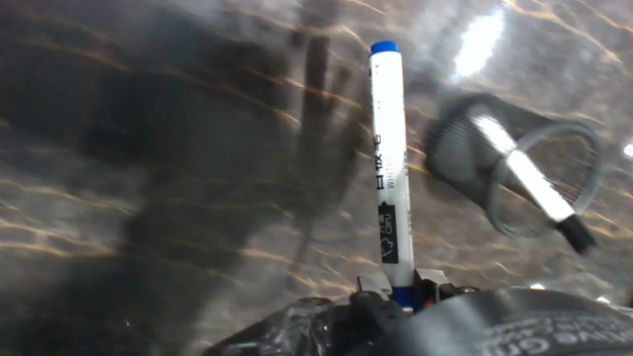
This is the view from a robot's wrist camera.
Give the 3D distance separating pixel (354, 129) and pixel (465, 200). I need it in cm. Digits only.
13.6
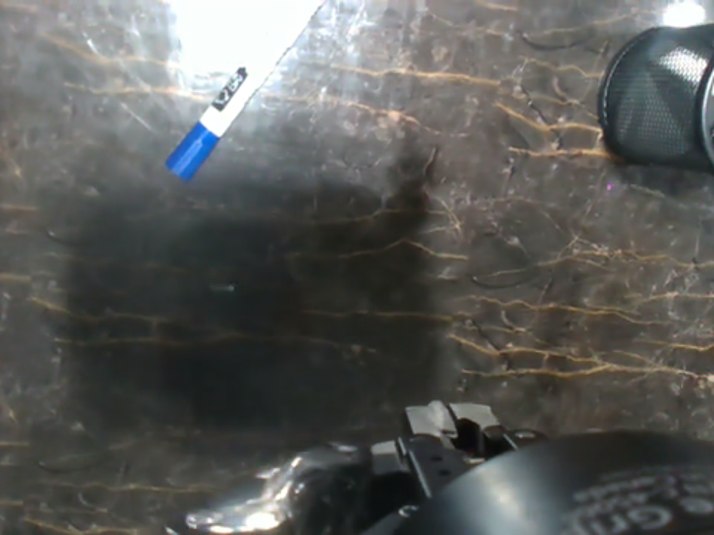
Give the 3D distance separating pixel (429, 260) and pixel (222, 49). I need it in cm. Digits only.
17.3
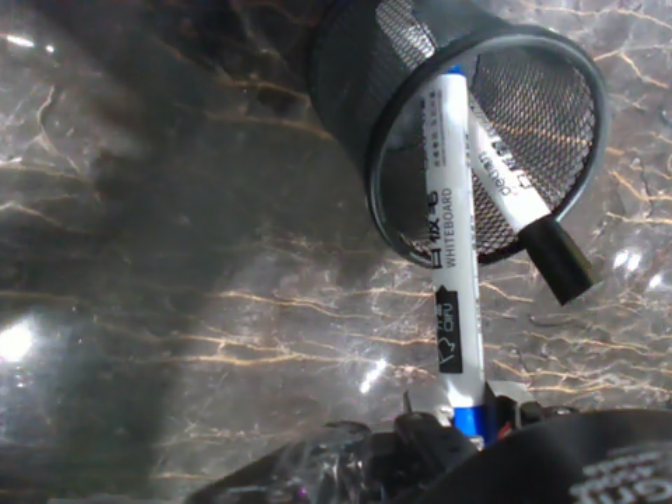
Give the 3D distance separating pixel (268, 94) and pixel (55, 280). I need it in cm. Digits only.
13.3
